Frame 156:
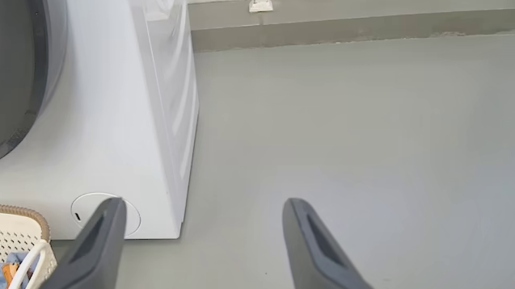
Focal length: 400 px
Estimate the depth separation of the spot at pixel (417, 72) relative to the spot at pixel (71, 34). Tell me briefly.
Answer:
By about 65 cm.
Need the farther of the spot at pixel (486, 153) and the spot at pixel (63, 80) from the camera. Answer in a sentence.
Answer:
The more distant is the spot at pixel (486, 153).
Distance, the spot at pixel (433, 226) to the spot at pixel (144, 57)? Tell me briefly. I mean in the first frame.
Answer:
Straight line: 50 cm.
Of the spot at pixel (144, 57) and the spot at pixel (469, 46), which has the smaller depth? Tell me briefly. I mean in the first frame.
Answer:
Looks like the spot at pixel (144, 57).
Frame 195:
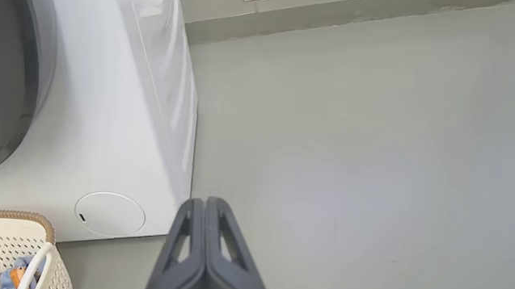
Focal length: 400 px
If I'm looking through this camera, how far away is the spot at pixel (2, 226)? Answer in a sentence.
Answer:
That's 53 cm.
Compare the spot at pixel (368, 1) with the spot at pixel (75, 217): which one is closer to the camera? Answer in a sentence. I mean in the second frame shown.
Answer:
The spot at pixel (75, 217) is nearer the lens.
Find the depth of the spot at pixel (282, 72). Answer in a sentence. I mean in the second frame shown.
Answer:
The camera is 101 cm from the spot at pixel (282, 72).
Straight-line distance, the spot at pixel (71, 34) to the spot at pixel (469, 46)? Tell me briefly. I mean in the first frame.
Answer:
Looks like 105 cm.
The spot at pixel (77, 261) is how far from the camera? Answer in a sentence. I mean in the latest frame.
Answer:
The camera is 60 cm from the spot at pixel (77, 261).
